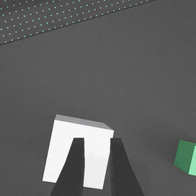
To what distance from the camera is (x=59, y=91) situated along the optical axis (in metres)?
0.206

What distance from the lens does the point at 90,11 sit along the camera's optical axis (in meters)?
0.812

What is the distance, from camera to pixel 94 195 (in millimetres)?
214

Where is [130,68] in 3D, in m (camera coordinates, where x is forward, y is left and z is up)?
(0.217, -0.032, 0.030)

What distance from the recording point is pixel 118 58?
0.705 ft

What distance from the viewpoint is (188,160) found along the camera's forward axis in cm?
20.4

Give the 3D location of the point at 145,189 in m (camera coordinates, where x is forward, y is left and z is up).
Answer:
(0.222, -0.048, -0.092)

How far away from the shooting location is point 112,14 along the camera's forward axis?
0.700ft

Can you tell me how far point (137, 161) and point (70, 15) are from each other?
2.303 ft

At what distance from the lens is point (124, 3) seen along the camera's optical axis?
0.832m

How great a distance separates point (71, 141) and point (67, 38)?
0.326ft

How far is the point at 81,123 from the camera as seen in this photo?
175 mm

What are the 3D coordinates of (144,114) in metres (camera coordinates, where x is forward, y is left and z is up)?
(0.220, -0.047, -0.017)

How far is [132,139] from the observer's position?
0.718 feet
